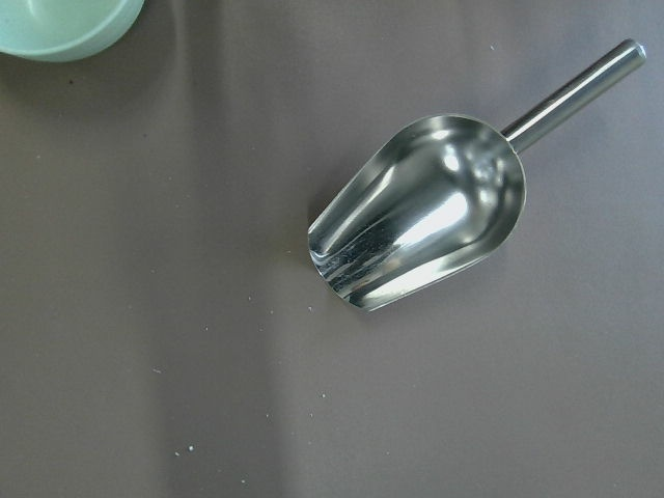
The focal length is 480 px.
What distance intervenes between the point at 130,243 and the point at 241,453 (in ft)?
0.558

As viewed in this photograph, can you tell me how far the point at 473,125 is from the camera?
29.9 cm

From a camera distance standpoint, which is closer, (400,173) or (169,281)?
(400,173)

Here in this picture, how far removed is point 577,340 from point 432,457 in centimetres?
13.2

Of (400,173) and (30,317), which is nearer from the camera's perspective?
(400,173)

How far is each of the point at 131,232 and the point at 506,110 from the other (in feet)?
0.919

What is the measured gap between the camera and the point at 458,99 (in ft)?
1.111

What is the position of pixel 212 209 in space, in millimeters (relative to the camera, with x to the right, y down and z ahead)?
(-86, -27, 341)

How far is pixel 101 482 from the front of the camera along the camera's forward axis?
1.130 ft

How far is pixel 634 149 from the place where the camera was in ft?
1.108

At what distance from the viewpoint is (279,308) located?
34.2 cm

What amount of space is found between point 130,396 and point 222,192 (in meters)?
0.161

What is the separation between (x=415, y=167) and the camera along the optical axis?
31.0 centimetres

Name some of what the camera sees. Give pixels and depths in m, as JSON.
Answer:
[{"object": "metal scoop", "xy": [420, 214], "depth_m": 0.312}]

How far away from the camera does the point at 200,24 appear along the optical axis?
340 millimetres

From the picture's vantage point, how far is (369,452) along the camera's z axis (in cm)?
34.2

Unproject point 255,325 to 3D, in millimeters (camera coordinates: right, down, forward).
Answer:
(-55, 55, 342)
